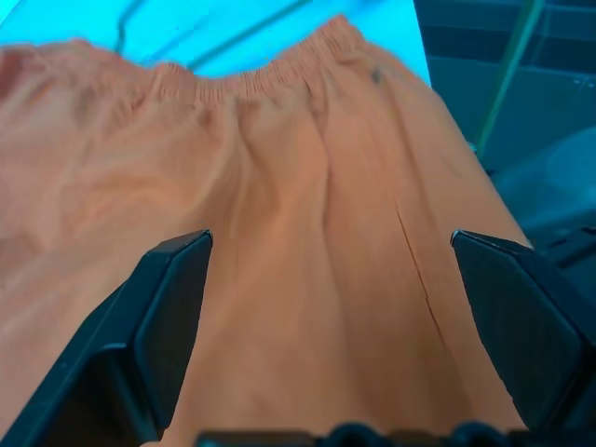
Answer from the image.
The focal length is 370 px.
Depth of pixel (169, 366) from the viewer?
[a] 0.073 m
[b] 0.036 m
a

What is the depth value of pixel (38, 147)?
[a] 0.231 m
[b] 1.777 m
[c] 0.900 m
[d] 0.456 m
a

Which one is deeper in the image, pixel (62, 255) or pixel (336, 354)?
[a] pixel (336, 354)
[b] pixel (62, 255)
b

Depth of pixel (50, 261) from the viewer?
[a] 0.065 m
[b] 0.113 m
[c] 0.342 m
[d] 0.196 m
d

